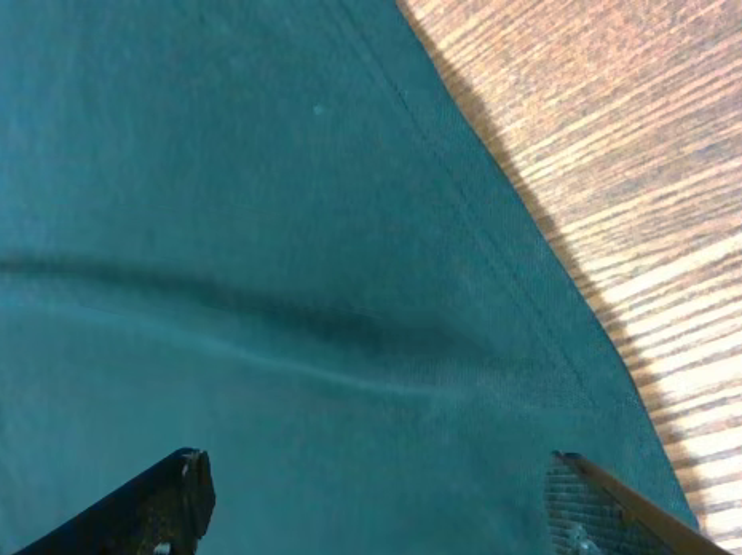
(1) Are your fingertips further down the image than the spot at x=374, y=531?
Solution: no
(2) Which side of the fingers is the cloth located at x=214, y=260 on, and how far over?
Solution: left: 7.2 cm
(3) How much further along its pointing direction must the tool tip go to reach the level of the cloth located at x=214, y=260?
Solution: 13.8 cm
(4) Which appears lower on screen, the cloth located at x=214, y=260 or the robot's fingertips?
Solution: the robot's fingertips
